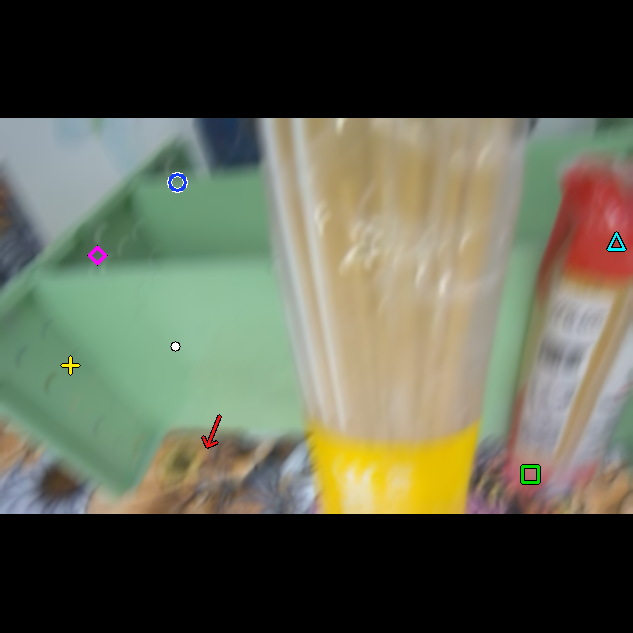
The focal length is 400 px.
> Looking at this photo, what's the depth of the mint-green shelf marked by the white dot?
about 38.1 cm
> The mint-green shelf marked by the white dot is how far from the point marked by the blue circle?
about 17.0 cm
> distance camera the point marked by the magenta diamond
about 44.6 cm
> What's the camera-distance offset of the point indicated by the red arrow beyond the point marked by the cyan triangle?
about 44.5 cm
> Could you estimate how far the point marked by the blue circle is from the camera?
about 46.5 cm
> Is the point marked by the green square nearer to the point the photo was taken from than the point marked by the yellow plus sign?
yes
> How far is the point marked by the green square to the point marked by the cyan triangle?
about 22.5 cm
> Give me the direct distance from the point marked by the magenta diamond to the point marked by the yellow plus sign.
about 10.4 cm
